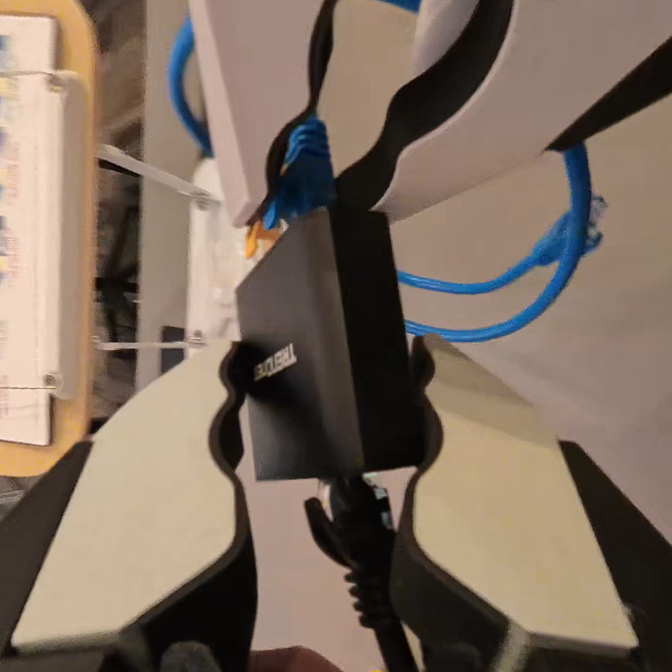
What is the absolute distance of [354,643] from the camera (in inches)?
14.59

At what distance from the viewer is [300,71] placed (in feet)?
0.282

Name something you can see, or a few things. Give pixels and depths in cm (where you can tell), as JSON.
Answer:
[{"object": "black cable", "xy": [369, 577]}, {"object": "black switch", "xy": [309, 354], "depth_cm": 9.8}]

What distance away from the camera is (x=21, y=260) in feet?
1.145

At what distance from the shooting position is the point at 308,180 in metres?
0.115

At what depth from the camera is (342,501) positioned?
3.91 inches

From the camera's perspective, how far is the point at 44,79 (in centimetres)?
33.3

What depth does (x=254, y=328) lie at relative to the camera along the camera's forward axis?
0.121 meters

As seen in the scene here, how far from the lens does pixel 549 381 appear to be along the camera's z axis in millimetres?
279
